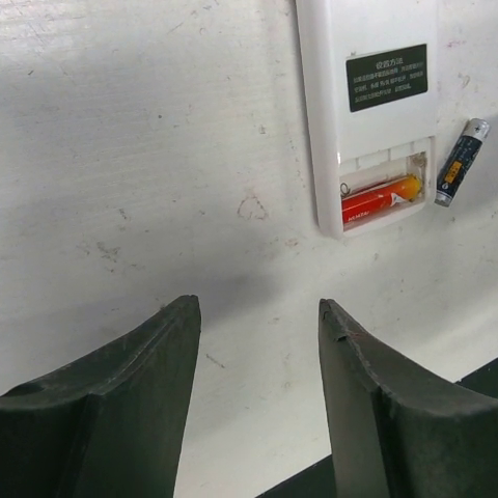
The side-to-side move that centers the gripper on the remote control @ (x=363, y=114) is 4 cm to the right.
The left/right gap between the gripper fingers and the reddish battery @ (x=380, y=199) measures 5 cm to the right.
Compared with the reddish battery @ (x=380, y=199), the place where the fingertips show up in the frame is lower.
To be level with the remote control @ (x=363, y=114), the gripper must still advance 6 cm.
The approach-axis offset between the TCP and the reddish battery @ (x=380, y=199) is 5 cm.
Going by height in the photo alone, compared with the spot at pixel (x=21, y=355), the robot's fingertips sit higher.
